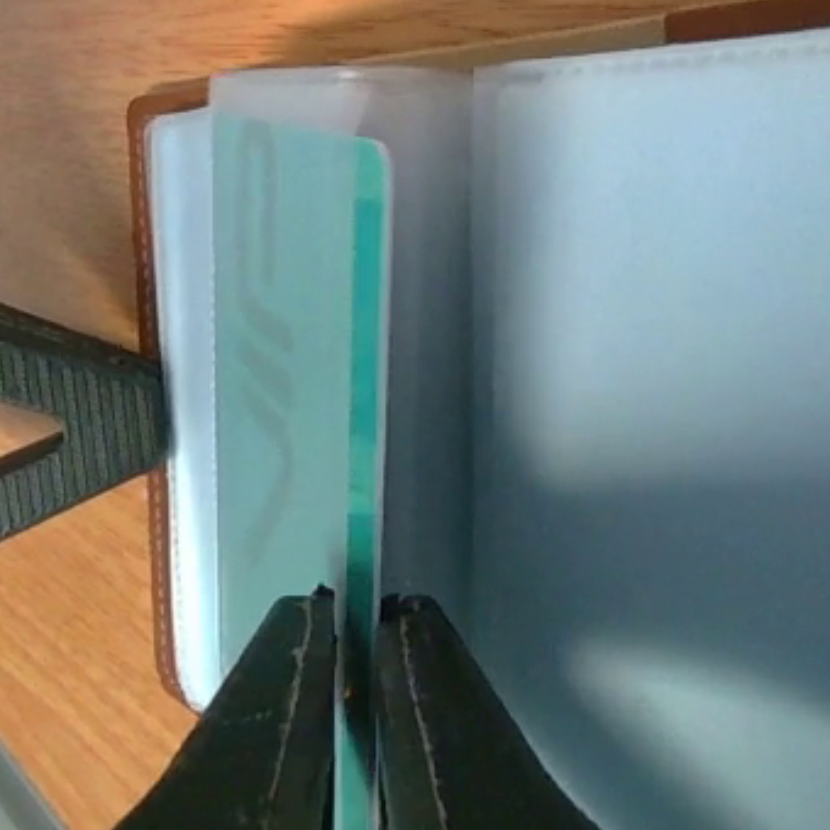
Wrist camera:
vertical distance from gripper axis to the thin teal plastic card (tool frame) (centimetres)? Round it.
4 centimetres up
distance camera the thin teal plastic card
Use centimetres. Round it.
10 centimetres
